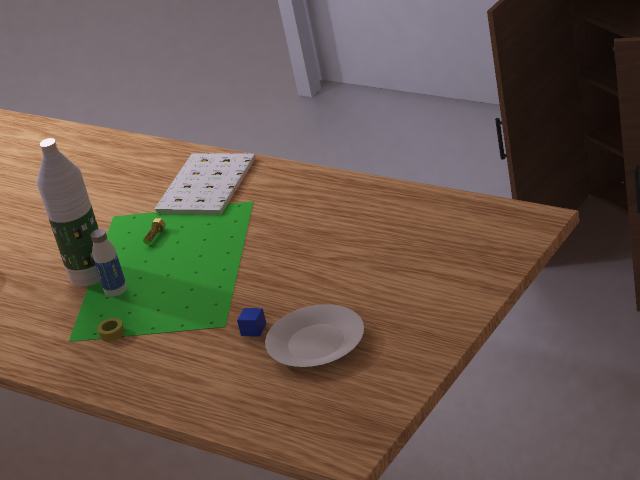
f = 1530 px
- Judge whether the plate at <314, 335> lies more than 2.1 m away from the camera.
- Yep.
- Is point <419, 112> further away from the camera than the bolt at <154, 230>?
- Yep.
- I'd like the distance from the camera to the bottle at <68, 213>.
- Maybe 2.97 m.
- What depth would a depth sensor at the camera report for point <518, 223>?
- Its depth is about 2.97 m.
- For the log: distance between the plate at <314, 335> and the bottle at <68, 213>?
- Around 0.56 m, point to point.
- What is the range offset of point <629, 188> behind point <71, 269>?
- By about 0.46 m.
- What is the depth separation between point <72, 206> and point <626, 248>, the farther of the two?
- Point <626, 248> sits 0.97 m further back.
